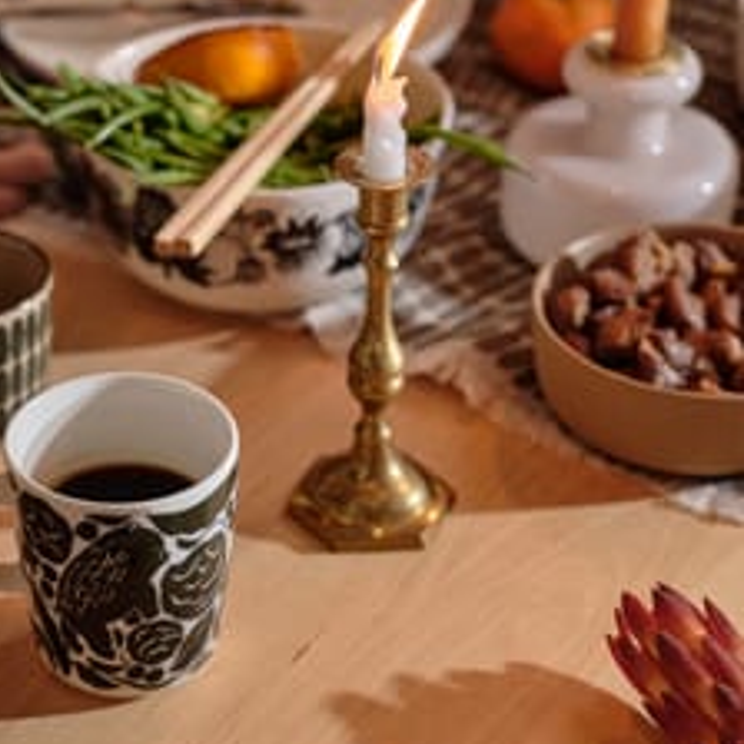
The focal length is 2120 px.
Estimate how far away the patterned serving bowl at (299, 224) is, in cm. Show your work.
Opposite edges: (89, 168), (440, 168)
Actual size ≈ 19.5 cm
Size in pixels = 440 - 89 = 351 px
Distance = focal length · actual size / size in pixels = 2120 · 19.5 / 351 = 117.8 cm
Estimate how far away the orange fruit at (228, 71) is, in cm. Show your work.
Opposite edges: (135, 71), (300, 71)
Actual size ≈ 9.8 cm
Size in pixels = 300 - 135 = 165 px
Distance = focal length · actual size / size in pixels = 2120 · 9.8 / 165 = 125.9 cm
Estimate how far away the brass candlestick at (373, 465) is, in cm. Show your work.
Opposite edges: (355, 160), (353, 553)
Actual size ≈ 19.7 cm
Size in pixels = √((355 - 353)² + (553 - 160)²) = 393 px
Distance = focal length · actual size / size in pixels = 2120 · 19.7 / 393 = 106.3 cm
